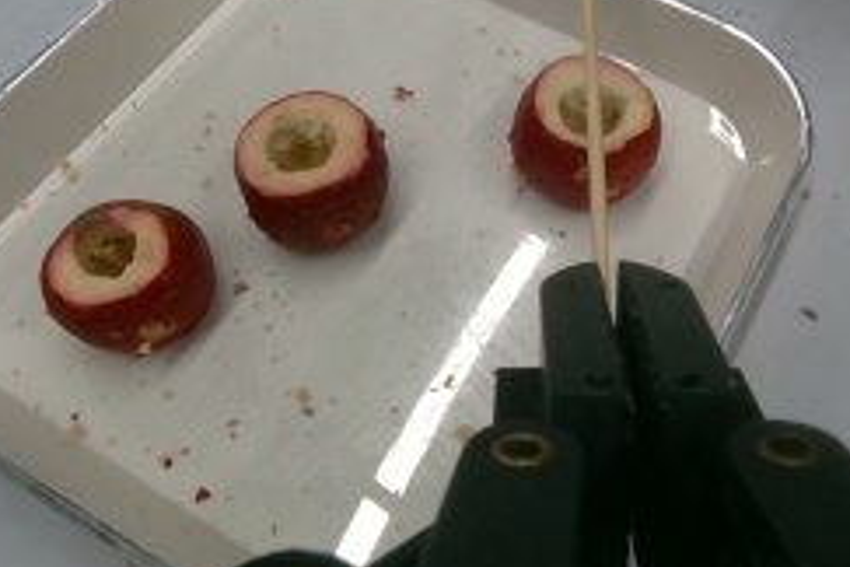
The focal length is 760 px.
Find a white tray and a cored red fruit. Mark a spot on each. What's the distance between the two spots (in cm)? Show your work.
White tray: pixel (232, 449), depth ≈ 14.1 cm
Cored red fruit: pixel (127, 260), depth ≈ 14.3 cm
Gap in the image plane ≈ 4.1 cm
Depth gap = 14.3 - 14.1 = 0.2 cm
Straight-line distance = √(gap in the image plane² + depth gap²) = √(4.1² + 0.2²) = 4.1 cm
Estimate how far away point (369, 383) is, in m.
0.147
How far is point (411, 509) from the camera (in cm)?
13.8
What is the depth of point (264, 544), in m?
0.134
